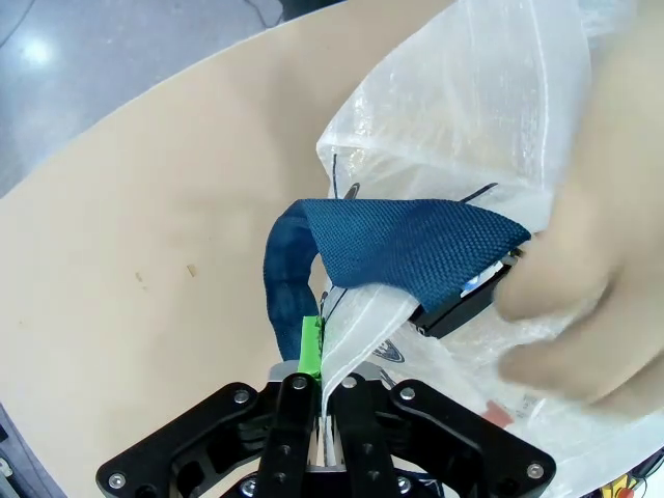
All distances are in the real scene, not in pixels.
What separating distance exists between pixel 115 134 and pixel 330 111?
0.23 meters

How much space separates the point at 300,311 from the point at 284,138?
0.781 ft

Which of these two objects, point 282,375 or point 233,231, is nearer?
point 282,375

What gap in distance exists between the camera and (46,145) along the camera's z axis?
3.412 ft

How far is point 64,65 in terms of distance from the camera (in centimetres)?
101.7

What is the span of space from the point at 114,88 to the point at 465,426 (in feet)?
4.82

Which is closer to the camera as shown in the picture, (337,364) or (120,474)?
(120,474)

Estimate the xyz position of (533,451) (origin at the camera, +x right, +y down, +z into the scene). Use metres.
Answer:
(0.052, 0.049, 0.082)

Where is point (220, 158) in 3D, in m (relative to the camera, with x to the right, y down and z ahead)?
(-0.118, -0.109, 0.350)

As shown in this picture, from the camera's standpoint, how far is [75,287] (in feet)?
1.11

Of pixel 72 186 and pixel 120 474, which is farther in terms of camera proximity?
pixel 72 186

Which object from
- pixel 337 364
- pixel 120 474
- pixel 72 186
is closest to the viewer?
pixel 120 474

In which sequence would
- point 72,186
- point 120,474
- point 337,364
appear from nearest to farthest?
1. point 120,474
2. point 337,364
3. point 72,186

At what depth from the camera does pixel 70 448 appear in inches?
13.62

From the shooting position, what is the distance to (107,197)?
336 mm

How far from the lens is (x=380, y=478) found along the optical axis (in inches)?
2.92

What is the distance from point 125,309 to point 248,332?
137 mm

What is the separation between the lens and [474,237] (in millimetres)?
115

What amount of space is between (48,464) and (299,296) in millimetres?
476

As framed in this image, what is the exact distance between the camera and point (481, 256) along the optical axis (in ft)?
0.37

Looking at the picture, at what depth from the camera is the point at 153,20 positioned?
1066 millimetres

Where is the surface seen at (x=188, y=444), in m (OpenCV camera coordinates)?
(-0.040, 0.047, 0.087)

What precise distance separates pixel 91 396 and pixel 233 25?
127.7 centimetres
